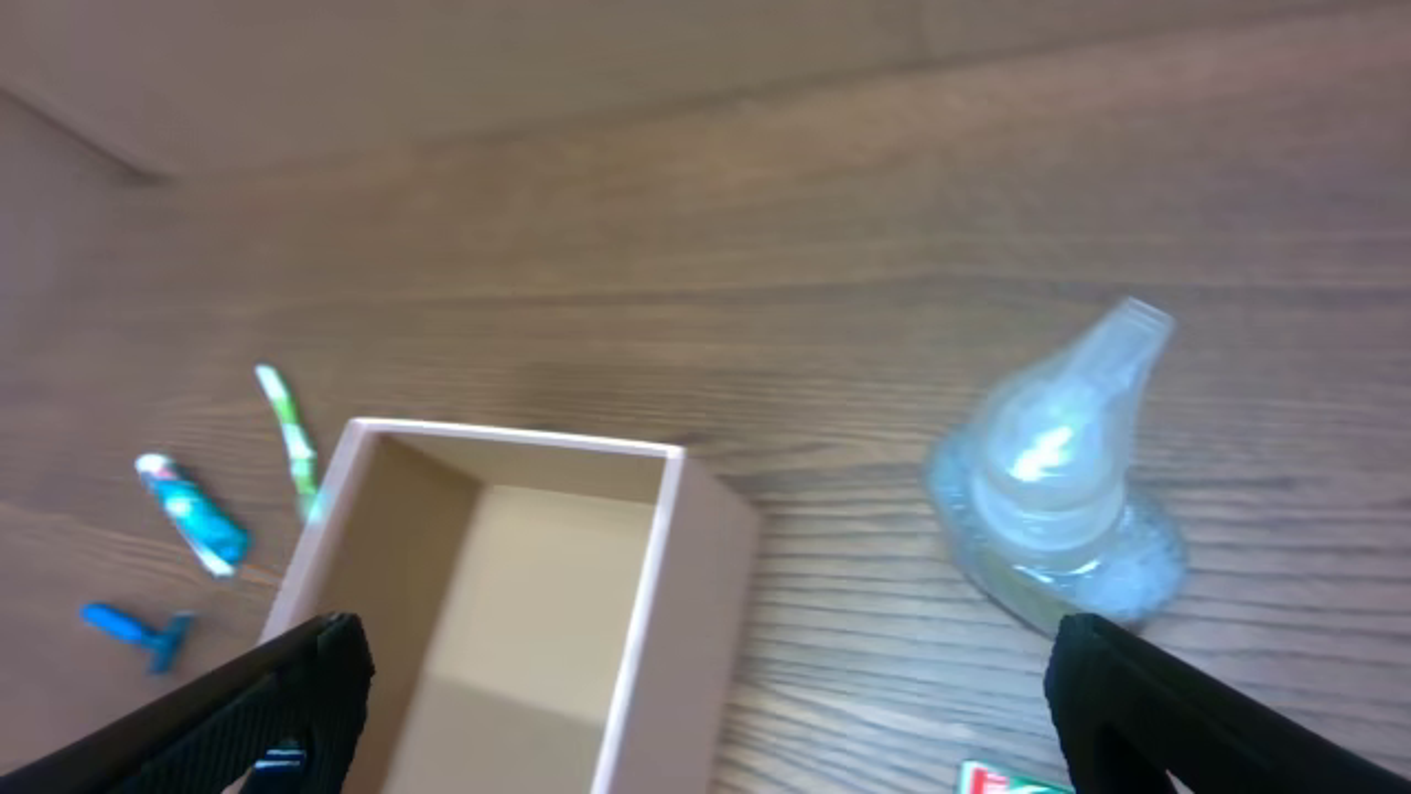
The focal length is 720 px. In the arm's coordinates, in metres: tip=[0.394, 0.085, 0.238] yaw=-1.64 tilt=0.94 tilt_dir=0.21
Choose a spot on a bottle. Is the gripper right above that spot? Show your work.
Bottle: pixel (1065, 541)
Where the gripper would land: (910, 719)
Offset right in the image ≈ 0.060 m
Offset up in the image ≈ 0.040 m
Image right, in the arm's axes = (cos(yaw), sin(yaw)) = (cos(-1.64), sin(-1.64)) = (-0.069, -0.998)
Image up, in the arm's axes = (-sin(yaw), cos(yaw)) = (0.998, -0.069)
Move = offset right * image right + offset up * image up = 0.060 * (-0.069, -0.998) + 0.040 * (0.998, -0.069) = (0.036, -0.063) m
New position = tip + move = (0.394, 0.085) + (0.036, -0.063) = (0.430, 0.022) m
Length of the move = sqrt(0.036^2 + (-0.063)^2) = 0.073 m
Lined up (within 0.02 m)? 0.073 >= 0.02, so no
